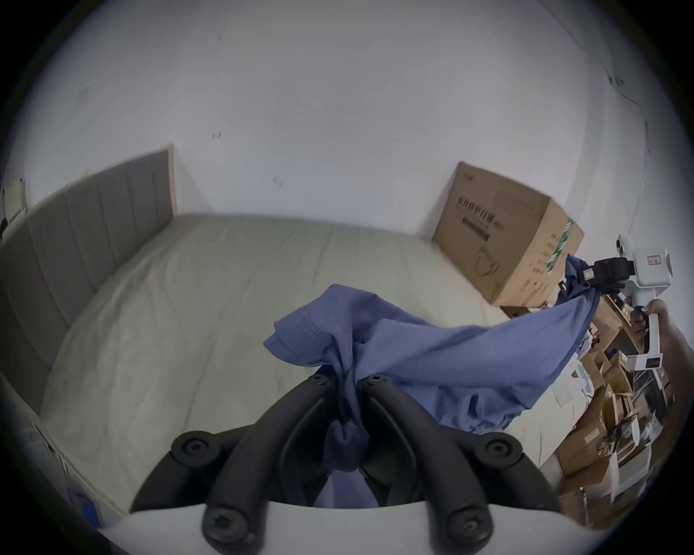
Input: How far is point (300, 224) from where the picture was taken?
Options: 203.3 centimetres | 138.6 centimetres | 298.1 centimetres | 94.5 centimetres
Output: 94.5 centimetres
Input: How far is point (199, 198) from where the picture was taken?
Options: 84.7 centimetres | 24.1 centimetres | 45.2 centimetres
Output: 84.7 centimetres
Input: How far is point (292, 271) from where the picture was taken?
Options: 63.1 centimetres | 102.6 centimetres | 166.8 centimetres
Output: 63.1 centimetres
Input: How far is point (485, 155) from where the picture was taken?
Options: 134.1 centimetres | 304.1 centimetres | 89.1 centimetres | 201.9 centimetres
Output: 89.1 centimetres
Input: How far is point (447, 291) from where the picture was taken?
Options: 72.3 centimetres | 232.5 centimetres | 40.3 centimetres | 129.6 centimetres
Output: 72.3 centimetres
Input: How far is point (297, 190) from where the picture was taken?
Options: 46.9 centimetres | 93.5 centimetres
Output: 93.5 centimetres
